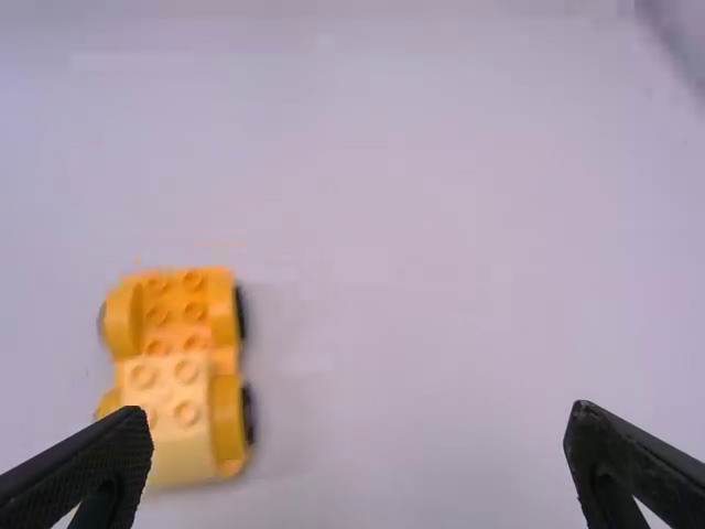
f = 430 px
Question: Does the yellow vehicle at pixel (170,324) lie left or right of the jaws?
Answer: left

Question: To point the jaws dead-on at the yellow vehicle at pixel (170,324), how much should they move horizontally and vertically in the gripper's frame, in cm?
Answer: left: 8.2, then down: 3.2

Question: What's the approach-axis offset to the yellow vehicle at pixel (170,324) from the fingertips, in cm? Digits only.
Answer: 8.9

